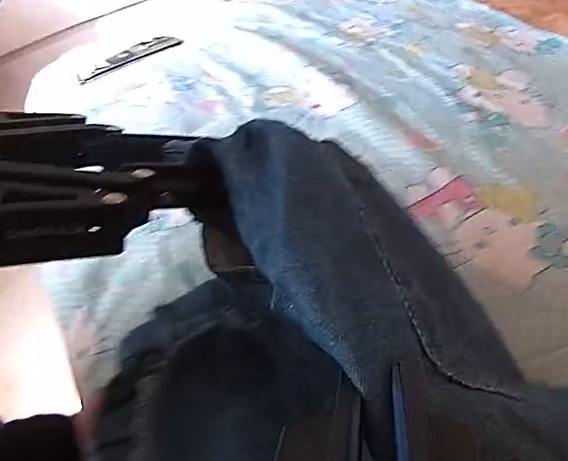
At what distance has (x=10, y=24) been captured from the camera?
1245 millimetres

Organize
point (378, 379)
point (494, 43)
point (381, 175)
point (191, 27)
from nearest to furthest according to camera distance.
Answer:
1. point (378, 379)
2. point (381, 175)
3. point (494, 43)
4. point (191, 27)

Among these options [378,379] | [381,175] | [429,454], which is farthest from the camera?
[381,175]

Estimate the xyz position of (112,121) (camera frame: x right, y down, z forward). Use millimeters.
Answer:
(-182, -112, 532)

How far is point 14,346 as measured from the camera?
101.7cm

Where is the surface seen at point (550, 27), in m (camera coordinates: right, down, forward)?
(0.319, -0.257, 0.569)

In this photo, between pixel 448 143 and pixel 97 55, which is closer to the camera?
pixel 448 143

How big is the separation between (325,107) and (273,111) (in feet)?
0.160

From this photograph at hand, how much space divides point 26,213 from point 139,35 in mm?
733

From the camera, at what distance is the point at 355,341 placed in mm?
129

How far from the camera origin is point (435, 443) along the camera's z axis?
0.082m

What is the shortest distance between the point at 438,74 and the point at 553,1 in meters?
0.337

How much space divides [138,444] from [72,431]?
0.210ft

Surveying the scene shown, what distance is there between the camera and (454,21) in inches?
23.90

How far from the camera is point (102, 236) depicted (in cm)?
15.6

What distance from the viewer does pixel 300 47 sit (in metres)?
0.595

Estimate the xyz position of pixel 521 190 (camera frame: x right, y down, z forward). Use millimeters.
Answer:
(162, -29, 342)

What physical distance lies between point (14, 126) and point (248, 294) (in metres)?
0.141

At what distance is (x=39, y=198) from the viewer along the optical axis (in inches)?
5.93

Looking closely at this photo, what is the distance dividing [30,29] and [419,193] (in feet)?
4.330

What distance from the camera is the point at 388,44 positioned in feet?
1.869

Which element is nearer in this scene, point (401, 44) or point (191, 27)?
point (401, 44)
